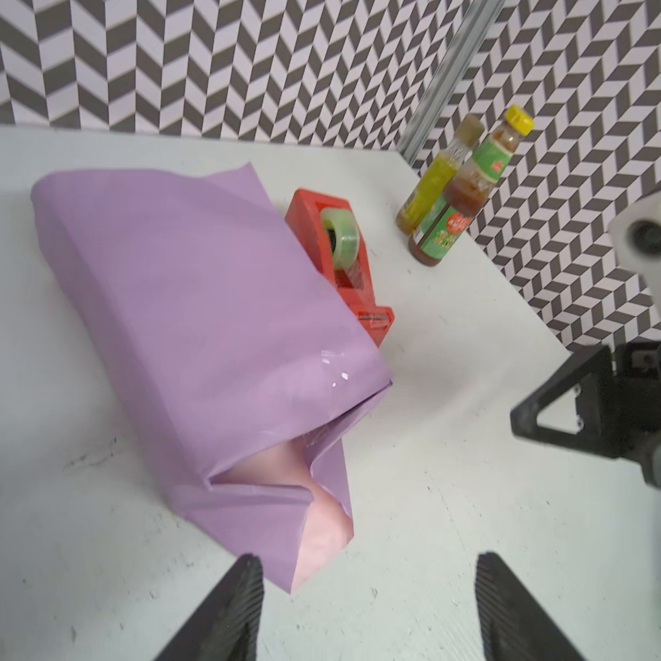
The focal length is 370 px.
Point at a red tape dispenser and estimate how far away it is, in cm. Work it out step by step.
Position in the image: (319, 216)
Edges: (302, 189), (390, 325)
Apparent size = sqrt((390 - 302)^2 + (325 - 189)^2) = 162 px
True size ≈ 15.1 cm
Depth = focal length * true size / apparent size = 370 * 15.1 / 162 = 34.5 cm
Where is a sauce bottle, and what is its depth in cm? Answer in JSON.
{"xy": [466, 194], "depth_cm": 45.7}
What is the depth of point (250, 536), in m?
0.222
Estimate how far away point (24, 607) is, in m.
0.177
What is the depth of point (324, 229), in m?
0.337
